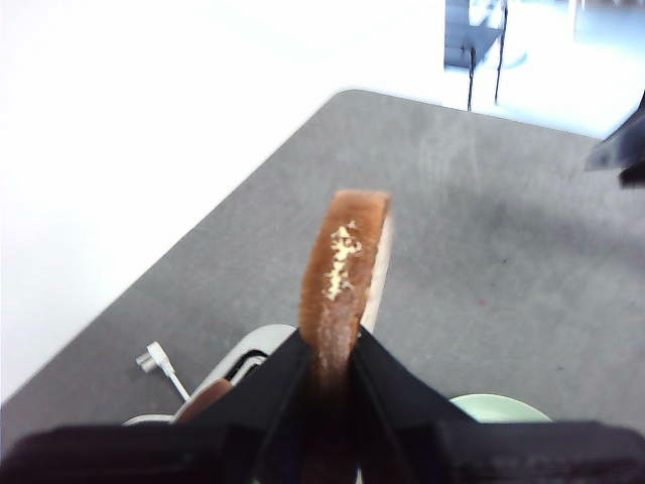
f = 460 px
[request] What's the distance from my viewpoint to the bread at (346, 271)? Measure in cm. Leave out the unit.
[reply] 10.8
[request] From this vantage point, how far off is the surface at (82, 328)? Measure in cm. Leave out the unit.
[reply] 75.2
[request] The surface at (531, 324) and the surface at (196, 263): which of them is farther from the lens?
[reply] surface at (196, 263)
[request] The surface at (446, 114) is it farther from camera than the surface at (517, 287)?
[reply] Yes.
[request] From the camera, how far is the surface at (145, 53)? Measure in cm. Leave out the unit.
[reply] 68.6
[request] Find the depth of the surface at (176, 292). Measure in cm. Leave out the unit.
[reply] 77.8
